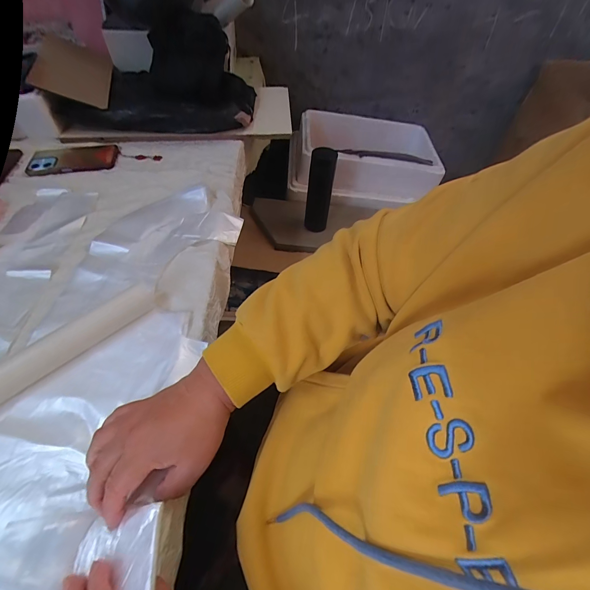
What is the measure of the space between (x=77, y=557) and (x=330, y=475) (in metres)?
0.24

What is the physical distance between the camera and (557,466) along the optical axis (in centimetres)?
13.9

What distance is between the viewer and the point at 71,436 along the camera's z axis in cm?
33.6

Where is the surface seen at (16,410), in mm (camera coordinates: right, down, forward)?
(-304, 126, 347)

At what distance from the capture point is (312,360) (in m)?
0.32

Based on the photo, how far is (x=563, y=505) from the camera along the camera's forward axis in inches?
5.11

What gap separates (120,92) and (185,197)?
37.0 cm

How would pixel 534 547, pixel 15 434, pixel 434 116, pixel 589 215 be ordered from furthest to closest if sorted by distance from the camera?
pixel 434 116 → pixel 15 434 → pixel 589 215 → pixel 534 547

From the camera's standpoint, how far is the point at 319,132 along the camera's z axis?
3.560 feet

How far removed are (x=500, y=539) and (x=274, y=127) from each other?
0.95 metres

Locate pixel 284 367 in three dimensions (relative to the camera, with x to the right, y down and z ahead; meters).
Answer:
(-0.010, 0.069, 0.299)

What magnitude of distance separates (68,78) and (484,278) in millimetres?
916

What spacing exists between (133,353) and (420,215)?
1.164 ft

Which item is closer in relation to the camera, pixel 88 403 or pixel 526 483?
pixel 526 483

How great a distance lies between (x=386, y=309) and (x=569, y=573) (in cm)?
21.0

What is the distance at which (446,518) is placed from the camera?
15.9cm

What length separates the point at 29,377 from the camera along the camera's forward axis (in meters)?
0.36

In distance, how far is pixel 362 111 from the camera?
98.9 cm

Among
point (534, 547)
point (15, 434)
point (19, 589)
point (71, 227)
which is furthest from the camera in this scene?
point (71, 227)

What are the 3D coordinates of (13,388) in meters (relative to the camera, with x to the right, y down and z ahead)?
(-0.316, 0.105, 0.356)

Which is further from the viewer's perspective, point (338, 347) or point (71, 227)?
point (71, 227)

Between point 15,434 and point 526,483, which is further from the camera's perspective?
point 15,434

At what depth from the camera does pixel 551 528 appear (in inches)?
5.04
